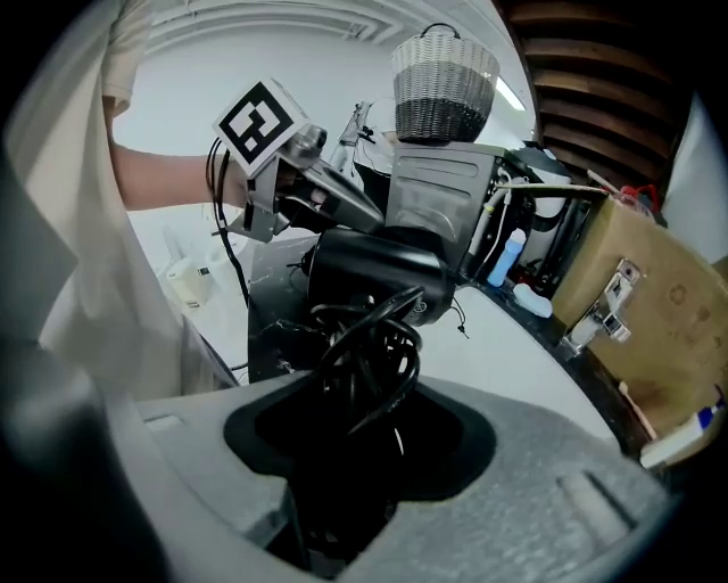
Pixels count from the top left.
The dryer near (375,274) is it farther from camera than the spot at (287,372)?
no
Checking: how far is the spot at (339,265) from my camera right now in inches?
4.8 inches
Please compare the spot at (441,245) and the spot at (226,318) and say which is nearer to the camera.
the spot at (441,245)
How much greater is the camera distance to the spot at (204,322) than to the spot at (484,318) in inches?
38.0 inches
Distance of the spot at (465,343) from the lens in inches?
8.4 inches
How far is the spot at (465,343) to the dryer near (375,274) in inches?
7.3 inches
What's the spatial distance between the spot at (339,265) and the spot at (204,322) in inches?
70.8 inches
